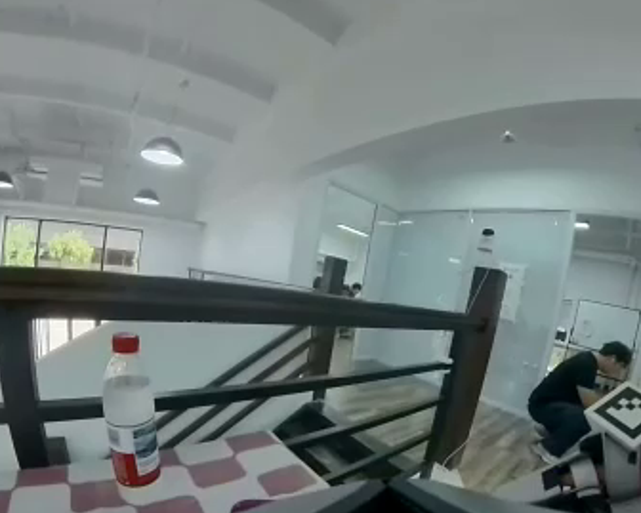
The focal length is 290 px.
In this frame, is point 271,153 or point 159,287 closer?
point 159,287

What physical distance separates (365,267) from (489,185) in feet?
6.79

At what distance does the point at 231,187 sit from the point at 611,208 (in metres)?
5.05

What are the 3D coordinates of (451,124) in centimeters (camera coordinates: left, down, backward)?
(-80.1, -90.0, -179.4)

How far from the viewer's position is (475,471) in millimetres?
1421

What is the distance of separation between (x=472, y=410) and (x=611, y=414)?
4.929ft

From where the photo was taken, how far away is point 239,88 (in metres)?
3.89

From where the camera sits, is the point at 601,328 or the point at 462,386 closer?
the point at 462,386

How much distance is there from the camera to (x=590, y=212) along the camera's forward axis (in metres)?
2.46

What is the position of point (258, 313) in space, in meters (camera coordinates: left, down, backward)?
(0.134, 0.117, -0.617)

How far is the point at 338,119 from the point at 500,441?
330.4cm

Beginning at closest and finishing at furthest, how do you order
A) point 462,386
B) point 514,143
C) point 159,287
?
point 159,287 → point 462,386 → point 514,143

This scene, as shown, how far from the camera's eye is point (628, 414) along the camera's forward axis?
142 mm

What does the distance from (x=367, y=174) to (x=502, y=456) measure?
153.99 inches

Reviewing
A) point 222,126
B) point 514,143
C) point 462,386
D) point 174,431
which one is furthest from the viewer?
point 222,126

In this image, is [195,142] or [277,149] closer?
[277,149]

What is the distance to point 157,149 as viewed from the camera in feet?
10.81

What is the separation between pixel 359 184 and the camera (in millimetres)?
4204

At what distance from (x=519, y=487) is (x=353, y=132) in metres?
2.64

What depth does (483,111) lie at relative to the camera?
1.56 meters

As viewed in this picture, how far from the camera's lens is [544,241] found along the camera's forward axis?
2.85 metres

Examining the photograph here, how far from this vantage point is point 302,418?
2.19 metres

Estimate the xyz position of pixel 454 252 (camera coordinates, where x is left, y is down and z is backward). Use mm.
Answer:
(-1806, -117, -3742)
